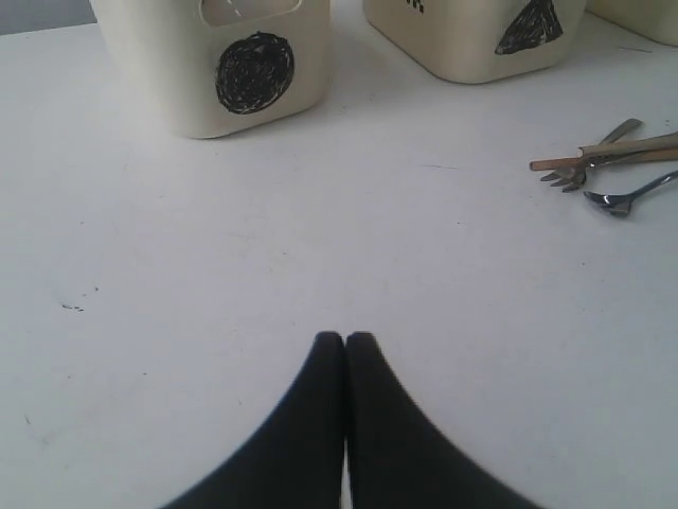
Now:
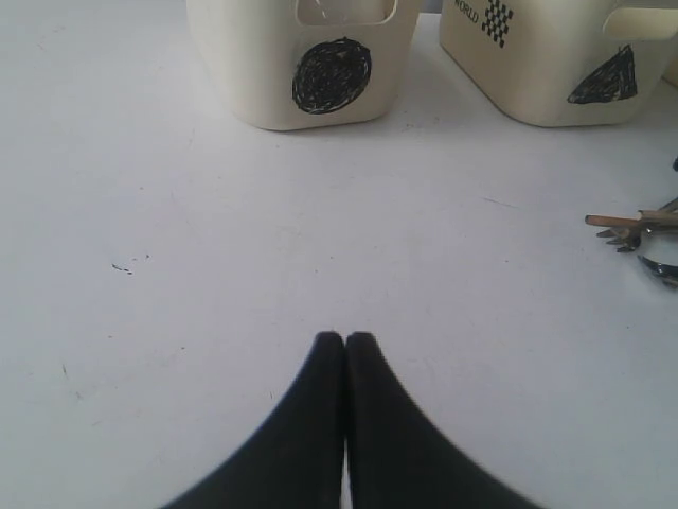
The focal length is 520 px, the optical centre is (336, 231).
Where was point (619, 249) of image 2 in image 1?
[564, 189]
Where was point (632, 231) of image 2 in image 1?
[577, 169]
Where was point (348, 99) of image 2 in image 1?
[277, 93]
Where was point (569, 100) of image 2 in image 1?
[497, 52]
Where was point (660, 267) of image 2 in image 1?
[607, 199]
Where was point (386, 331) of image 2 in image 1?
[346, 315]
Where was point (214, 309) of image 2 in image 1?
[171, 328]
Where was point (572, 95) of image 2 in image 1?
[499, 47]
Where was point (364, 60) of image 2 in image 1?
[285, 51]
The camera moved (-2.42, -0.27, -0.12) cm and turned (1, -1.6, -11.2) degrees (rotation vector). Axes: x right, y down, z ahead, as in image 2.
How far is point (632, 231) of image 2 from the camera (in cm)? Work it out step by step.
Same point in image 1: (577, 169)
Lens distortion: small
Corrected for the turn = (577, 169) rotated by (-1, 1.6, 11.2) degrees = (601, 227)
Parallax in x = 601 - 632 = -31 px
Pixels from centre = 601 - 336 = 265 px
Depth = (focal length × move right - pixels from centre × move ahead) / parallax = (520 × (-2.42) - 265 × (-0.12)) / (-31) = (-1258.4 - (-31.8)) / (-31) = -1226.6 / (-31) = 39.6 cm
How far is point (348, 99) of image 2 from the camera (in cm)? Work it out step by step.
Same point in image 1: (277, 93)
Lens distortion: small
Corrected for the turn = (277, 93) rotated by (-1, 1.6, 11.2) degrees = (319, 96)
Parallax in x = 319 - 348 = -29 px
Pixels from centre = 319 - 336 = -17 px
Depth = (focal length × move right - pixels from centre × move ahead) / parallax = (520 × (-2.42) - (-17) × (-0.12)) / (-29) = (-1258.4 - 2.04) / (-29) = -1260.44 / (-29) = 43.5 cm
